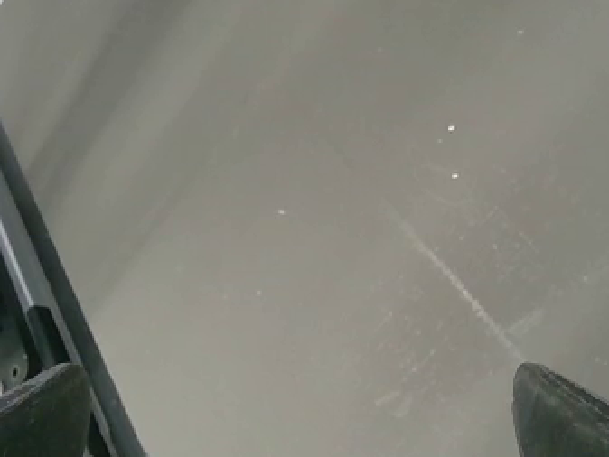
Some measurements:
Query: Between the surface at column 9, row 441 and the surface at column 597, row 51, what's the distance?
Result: 239 mm
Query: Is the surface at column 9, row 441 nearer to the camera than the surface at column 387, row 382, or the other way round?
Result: the surface at column 9, row 441
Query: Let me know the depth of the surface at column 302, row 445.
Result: 302 mm
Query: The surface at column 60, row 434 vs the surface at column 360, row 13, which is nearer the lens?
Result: the surface at column 60, row 434
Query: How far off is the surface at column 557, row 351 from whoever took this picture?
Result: 242 mm
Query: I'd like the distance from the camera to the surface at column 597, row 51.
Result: 263 mm
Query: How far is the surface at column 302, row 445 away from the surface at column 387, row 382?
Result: 51 mm
